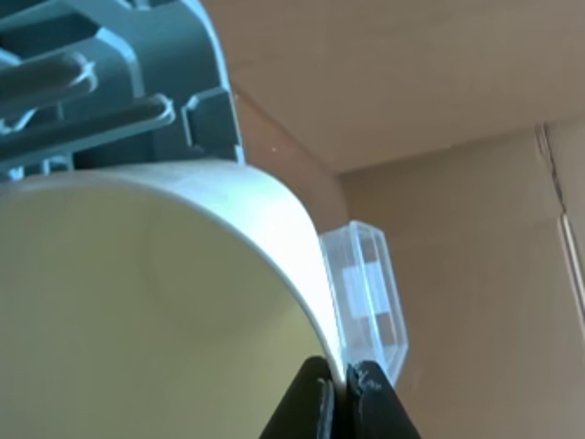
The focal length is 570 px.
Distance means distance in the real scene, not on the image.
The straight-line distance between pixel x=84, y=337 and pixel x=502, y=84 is 812 mm.
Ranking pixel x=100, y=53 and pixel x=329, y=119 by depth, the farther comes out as pixel x=329, y=119.
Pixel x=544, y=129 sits 1173 mm from the camera.
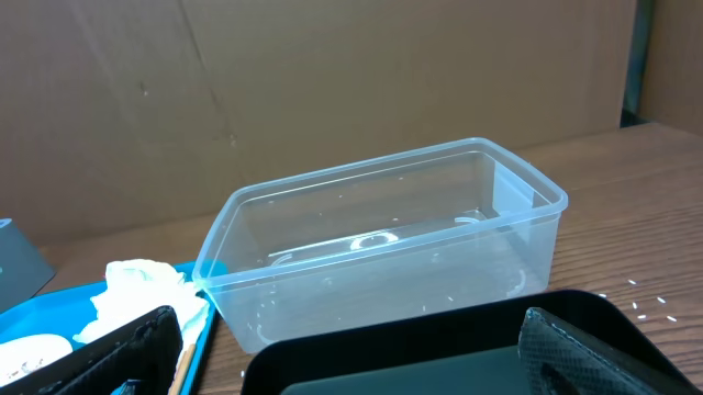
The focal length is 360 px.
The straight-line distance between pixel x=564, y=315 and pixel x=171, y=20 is 591 mm.
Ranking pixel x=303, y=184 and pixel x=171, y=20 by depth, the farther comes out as pixel x=171, y=20.
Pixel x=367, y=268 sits 284 mm from the camera.
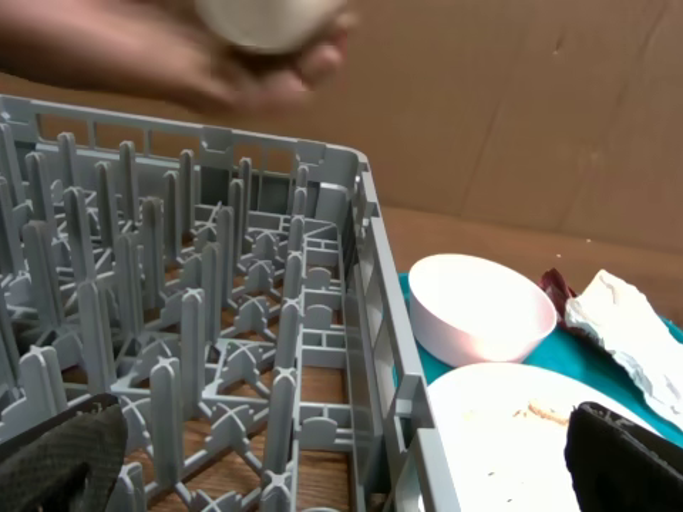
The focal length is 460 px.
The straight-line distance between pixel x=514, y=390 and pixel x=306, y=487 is 165 mm.
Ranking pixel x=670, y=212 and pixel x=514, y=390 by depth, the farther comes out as pixel x=670, y=212.
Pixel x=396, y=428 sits 206 mm from the camera.
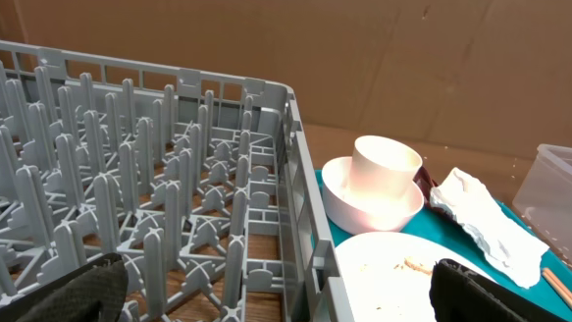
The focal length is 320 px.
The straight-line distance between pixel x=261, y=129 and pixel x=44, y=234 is 313 mm.
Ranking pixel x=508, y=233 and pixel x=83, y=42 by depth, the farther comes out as pixel x=83, y=42.
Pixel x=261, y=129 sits 502 mm from the camera.
